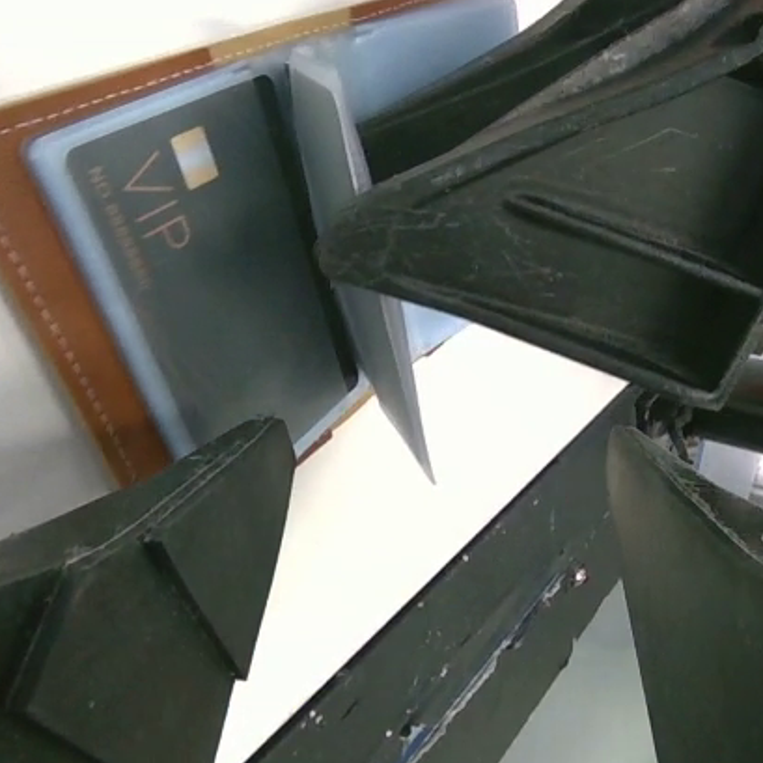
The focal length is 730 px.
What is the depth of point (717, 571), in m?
0.080
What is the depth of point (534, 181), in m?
0.132
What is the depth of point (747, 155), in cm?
13.3
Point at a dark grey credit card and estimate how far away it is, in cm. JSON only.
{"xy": [193, 198], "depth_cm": 15.5}
